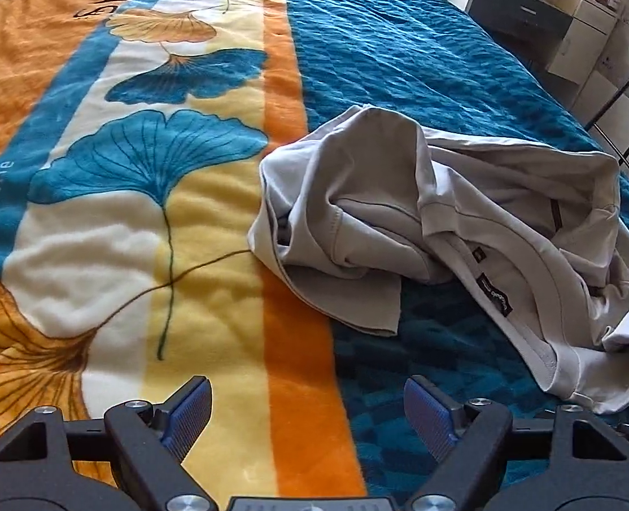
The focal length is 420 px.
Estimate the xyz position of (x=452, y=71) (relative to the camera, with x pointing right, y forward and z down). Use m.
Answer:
(0.207, 0.569, -0.281)

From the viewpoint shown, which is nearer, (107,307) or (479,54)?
(107,307)

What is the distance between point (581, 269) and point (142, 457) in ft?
1.099

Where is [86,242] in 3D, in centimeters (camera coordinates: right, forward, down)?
(-16.3, 27.0, -1.1)

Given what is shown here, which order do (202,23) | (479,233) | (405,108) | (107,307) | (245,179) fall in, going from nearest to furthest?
(107,307)
(479,233)
(245,179)
(405,108)
(202,23)

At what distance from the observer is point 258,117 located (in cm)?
39.3

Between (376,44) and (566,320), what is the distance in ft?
1.667

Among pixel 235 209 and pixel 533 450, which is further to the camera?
pixel 235 209

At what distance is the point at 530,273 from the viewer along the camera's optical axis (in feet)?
0.937

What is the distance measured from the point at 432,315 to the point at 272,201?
0.132m

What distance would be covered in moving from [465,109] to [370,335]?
37.0 cm

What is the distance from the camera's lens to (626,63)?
153.6 centimetres

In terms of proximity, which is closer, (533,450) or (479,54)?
(533,450)

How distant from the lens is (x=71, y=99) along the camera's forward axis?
38.7cm

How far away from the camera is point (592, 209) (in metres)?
0.316

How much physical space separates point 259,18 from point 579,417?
691 mm

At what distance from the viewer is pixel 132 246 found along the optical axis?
275 millimetres

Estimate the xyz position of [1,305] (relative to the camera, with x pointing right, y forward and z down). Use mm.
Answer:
(-218, 231, 31)

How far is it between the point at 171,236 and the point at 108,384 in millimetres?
116

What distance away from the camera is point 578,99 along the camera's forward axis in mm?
1911

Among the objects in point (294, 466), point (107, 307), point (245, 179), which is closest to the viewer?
point (294, 466)

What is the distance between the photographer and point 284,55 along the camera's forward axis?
501 millimetres

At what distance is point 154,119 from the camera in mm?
371
